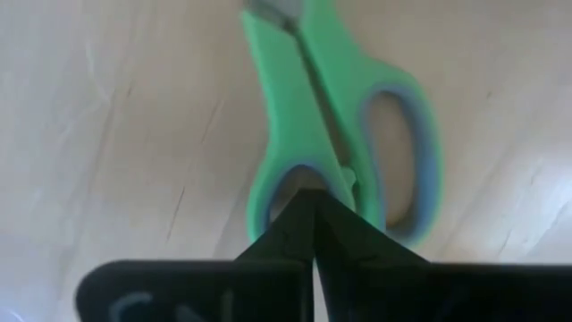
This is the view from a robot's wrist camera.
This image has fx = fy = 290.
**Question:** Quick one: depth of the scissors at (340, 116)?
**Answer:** 4.2 in

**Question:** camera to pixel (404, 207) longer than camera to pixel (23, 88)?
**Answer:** Yep

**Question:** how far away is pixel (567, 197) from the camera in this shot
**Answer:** 5.2 in

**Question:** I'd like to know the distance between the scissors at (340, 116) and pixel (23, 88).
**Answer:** 3.9 in

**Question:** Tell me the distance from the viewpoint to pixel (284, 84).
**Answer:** 4.0 in

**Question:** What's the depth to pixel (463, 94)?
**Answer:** 4.3 in

